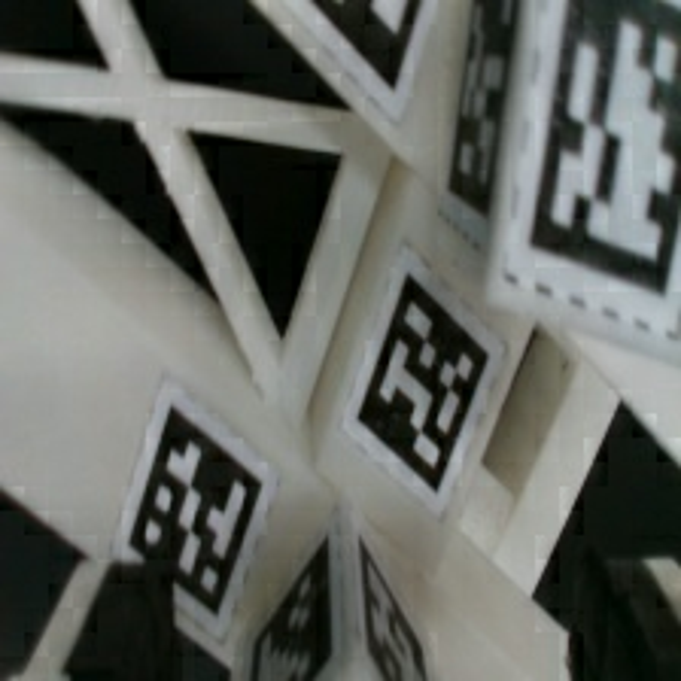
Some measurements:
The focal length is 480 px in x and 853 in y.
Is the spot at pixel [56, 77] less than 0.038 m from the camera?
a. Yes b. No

b

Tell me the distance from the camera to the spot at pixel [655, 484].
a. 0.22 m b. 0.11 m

a

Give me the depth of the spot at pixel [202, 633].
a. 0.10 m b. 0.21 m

a

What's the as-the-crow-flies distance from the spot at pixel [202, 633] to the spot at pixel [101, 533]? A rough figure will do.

0.02 m

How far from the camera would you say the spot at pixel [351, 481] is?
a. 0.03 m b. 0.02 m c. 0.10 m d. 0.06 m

c

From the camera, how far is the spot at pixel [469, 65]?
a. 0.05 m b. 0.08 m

b

